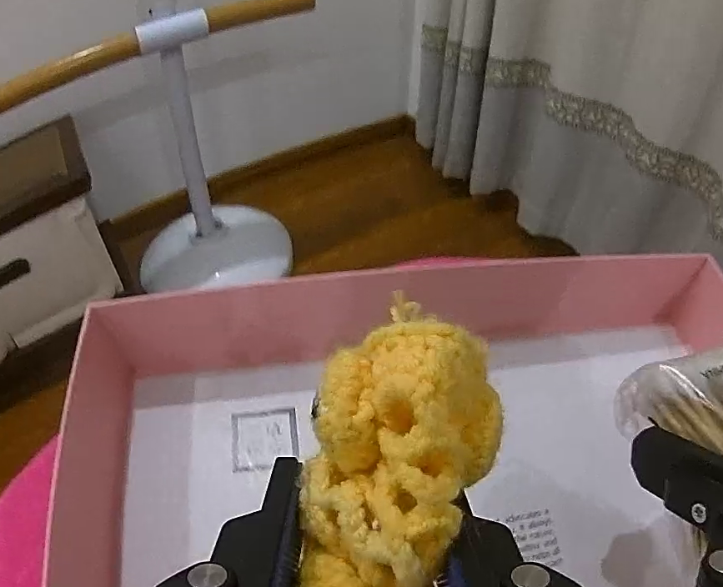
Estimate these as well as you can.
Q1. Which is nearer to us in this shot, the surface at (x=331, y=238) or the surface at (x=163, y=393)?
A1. surface at (x=163, y=393)

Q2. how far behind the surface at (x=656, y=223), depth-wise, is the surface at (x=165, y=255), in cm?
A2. 19.5

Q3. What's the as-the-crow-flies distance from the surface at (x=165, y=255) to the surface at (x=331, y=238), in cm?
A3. 44.1

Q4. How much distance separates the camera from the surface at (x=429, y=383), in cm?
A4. 8.8

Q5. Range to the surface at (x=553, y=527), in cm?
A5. 20.1

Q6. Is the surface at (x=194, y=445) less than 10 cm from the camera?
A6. No.

